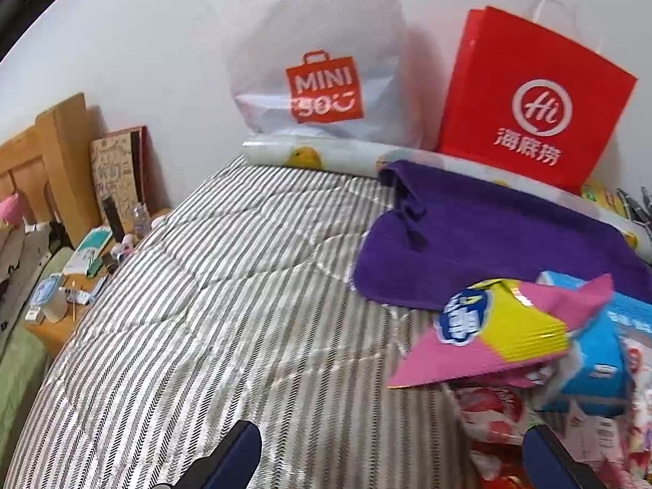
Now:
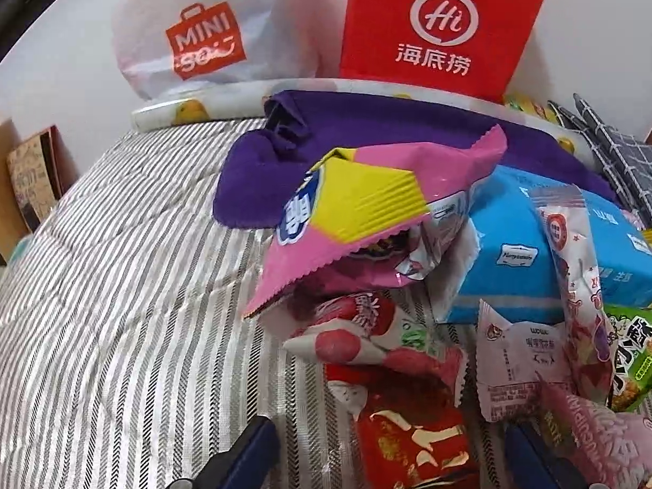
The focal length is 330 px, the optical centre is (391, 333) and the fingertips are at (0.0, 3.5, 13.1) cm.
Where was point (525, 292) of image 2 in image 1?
[601, 394]
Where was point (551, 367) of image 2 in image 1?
[610, 450]
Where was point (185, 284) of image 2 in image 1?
[333, 346]
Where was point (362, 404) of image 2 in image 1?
[497, 469]
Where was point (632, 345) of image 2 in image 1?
out of view
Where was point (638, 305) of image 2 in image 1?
out of view
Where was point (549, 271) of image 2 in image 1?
[620, 382]
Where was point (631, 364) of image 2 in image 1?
out of view
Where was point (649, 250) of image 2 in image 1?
out of view
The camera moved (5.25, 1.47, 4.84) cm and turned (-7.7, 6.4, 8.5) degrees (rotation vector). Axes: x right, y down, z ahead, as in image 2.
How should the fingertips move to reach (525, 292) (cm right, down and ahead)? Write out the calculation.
In image 1: (601, 394)
Lens distortion: too large to triangulate
Depth ≈ 14.8 cm
Right of the camera ≈ 6.4 cm
Down from the camera ≈ -2.0 cm
From the fingertips = (right, down, depth) − fingertips = (6.4, -2.0, 14.8) − (0.0, 3.5, 13.1) = (6.4, -5.5, 1.7) cm
Between the fingers? no
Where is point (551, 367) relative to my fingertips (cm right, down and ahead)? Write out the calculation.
In image 1: (610, 450)
Lens distortion: too large to triangulate
Depth ≈ 13.9 cm
Right of the camera ≈ 7.4 cm
Down from the camera ≈ 1.6 cm
From the fingertips = (right, down, depth) − fingertips = (7.4, 1.6, 13.9) − (0.0, 3.5, 13.1) = (7.4, -1.9, 0.8) cm
Between the fingers? no
